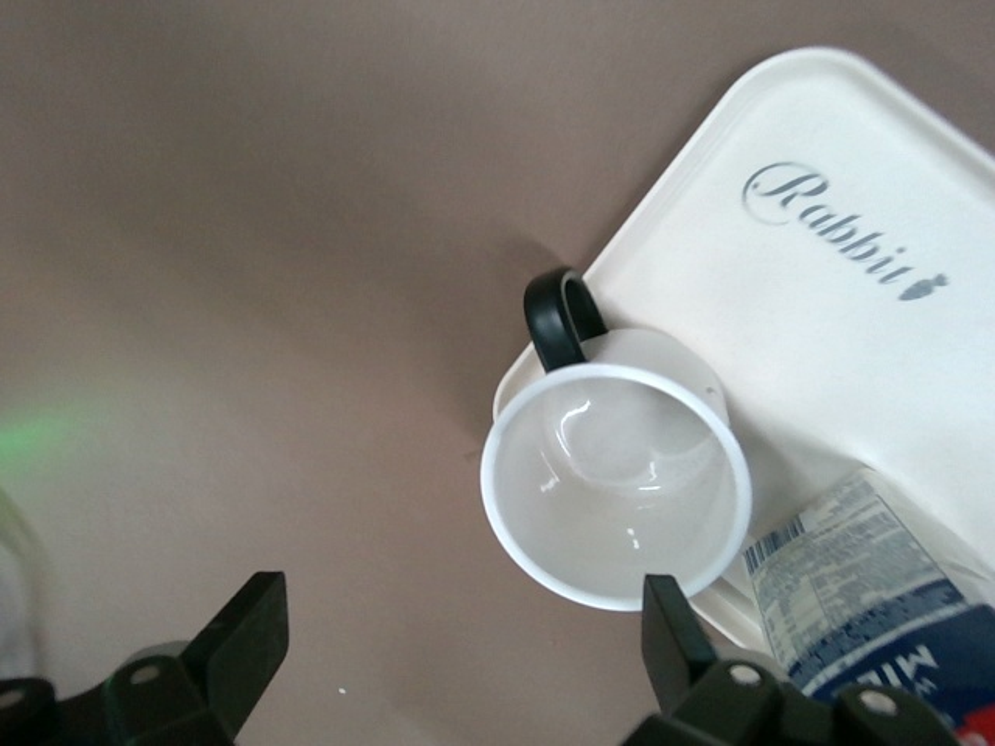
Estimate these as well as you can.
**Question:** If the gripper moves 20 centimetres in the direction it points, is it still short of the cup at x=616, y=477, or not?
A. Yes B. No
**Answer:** B. No

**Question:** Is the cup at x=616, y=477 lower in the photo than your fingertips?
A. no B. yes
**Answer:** A. no

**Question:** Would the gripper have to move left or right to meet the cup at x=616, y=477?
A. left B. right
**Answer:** B. right

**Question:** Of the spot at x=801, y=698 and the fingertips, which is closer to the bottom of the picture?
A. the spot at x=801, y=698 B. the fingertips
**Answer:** A. the spot at x=801, y=698

